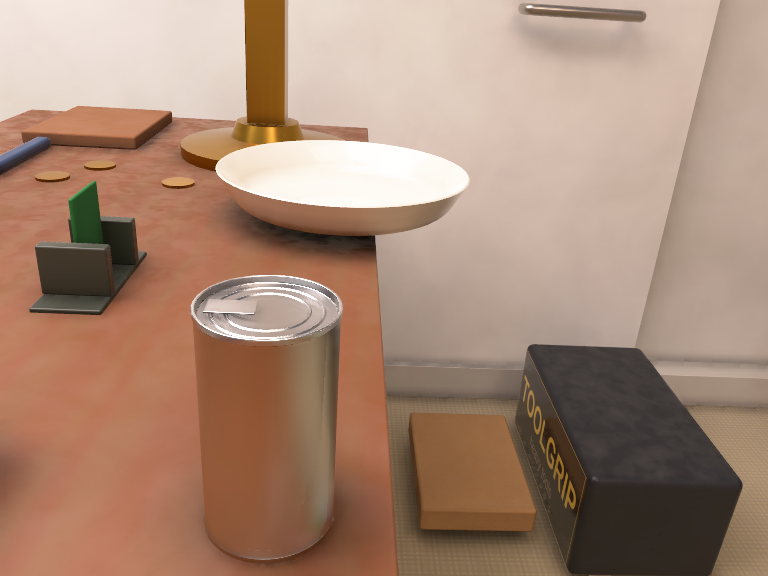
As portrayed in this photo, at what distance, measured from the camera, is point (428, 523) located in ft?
4.529

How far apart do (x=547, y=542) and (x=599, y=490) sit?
24.7 centimetres

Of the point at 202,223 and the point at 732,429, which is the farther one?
the point at 732,429

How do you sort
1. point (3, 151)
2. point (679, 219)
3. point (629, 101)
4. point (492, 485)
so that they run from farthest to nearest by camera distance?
point (679, 219)
point (629, 101)
point (492, 485)
point (3, 151)

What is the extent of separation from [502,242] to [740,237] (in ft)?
2.168

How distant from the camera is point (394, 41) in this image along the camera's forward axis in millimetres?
1520

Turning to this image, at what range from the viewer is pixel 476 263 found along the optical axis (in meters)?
1.753

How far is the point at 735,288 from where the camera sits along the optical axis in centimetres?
187.8

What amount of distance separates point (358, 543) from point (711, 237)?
67.97 inches

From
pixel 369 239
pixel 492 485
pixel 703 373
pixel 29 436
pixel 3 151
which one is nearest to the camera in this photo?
pixel 29 436

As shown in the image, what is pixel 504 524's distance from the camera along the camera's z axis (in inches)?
54.69

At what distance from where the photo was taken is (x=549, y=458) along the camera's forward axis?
4.850 ft

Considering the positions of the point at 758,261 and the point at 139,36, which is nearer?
the point at 139,36

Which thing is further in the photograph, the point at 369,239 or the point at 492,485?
the point at 492,485

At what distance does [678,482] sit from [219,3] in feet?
4.447

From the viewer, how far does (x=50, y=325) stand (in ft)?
1.816

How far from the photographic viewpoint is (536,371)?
5.266 feet

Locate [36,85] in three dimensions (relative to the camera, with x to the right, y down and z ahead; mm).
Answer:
(-789, -460, 1532)

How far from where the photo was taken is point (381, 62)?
153.8cm

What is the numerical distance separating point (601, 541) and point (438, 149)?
36.63 inches

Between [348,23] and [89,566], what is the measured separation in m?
1.376

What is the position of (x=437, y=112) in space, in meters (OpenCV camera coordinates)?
(0.126, -0.414, 1.589)

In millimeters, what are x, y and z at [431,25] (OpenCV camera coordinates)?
(106, -587, 1509)
